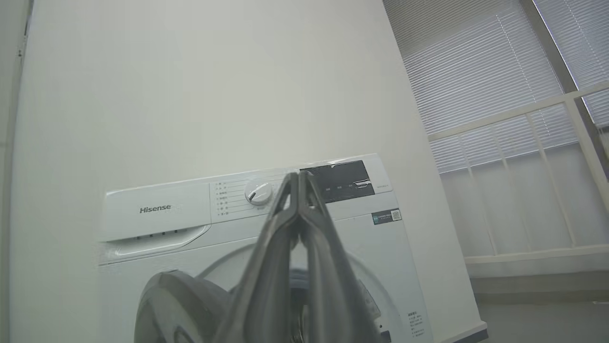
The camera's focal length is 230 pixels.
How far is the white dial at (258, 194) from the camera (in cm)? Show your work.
True span ≈ 5.2 cm
Edge pixels: (258, 180), (258, 205)
Span in the image = 205 − 180 = 25 px
Distance = focal length × true span / span in the image = 230 × 5.2 / 25 = 47.8 cm
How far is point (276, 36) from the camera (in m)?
1.28
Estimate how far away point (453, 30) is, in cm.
178.7
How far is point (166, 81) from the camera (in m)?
1.12
